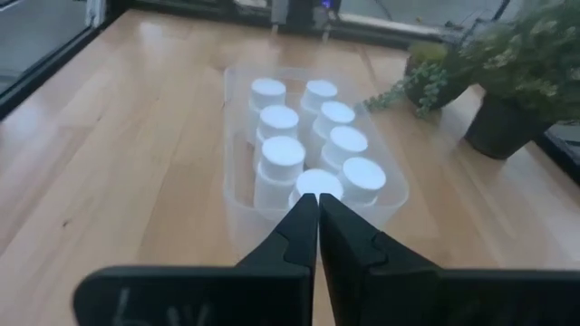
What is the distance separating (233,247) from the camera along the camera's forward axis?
248mm

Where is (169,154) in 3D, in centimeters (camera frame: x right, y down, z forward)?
(-13.0, -0.9, 31.6)

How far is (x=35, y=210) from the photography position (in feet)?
0.800

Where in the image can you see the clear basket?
(236, 167)

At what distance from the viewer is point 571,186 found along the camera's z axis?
1.285 feet

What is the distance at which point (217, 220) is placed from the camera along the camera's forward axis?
0.266 m

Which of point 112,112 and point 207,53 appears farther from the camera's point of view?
point 207,53

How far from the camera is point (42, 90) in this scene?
1.174 feet

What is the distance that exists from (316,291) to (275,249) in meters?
0.191

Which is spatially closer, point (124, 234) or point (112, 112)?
point (124, 234)

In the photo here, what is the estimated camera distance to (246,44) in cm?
54.6

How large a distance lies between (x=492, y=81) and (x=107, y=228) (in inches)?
16.89

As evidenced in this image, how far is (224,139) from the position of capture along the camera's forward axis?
0.348m

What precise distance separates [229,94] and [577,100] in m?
0.393

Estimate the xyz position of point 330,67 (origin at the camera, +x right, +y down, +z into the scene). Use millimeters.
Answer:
(73, -174, 533)

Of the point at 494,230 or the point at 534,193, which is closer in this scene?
the point at 494,230

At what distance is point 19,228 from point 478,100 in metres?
0.660

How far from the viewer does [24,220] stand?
9.28 inches
